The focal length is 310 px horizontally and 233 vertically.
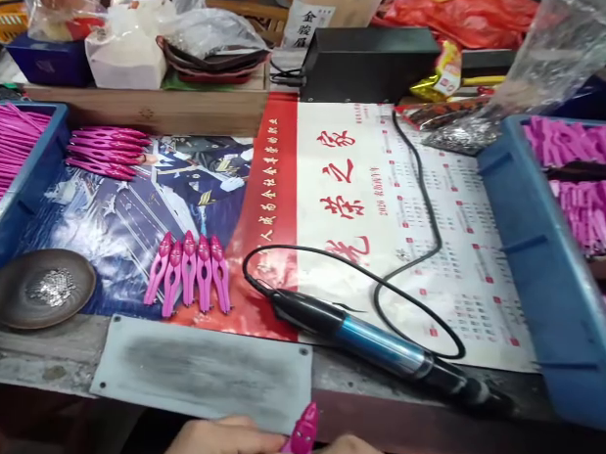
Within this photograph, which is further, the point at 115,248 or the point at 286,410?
the point at 115,248

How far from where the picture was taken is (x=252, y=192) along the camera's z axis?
42.9 centimetres

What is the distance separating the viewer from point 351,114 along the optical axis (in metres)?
0.571

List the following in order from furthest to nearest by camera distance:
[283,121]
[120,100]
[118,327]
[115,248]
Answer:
[283,121] > [120,100] > [115,248] > [118,327]

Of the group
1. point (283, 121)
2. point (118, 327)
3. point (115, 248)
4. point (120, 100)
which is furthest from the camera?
point (283, 121)

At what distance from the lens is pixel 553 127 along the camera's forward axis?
493 mm

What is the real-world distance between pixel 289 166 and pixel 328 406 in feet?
1.217

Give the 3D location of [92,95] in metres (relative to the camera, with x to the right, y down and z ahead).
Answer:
(-0.276, -0.244, 0.356)

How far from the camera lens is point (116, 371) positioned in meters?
0.251

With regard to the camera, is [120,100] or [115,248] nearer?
[115,248]

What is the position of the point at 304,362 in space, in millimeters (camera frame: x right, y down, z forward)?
(0, 171, 316)

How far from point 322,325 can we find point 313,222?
0.554 feet

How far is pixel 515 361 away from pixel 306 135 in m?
0.423

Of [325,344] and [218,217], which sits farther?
[218,217]

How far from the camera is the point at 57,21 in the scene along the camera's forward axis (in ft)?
0.913

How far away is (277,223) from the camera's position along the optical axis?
40.9cm

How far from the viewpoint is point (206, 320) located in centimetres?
30.9

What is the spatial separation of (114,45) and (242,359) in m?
0.474

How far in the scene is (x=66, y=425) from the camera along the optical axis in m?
0.518

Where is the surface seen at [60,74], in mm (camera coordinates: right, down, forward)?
(-299, -267, 318)

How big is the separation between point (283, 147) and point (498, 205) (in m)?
0.278

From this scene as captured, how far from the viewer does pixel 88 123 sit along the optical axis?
39.7 centimetres

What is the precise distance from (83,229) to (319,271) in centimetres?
29.7
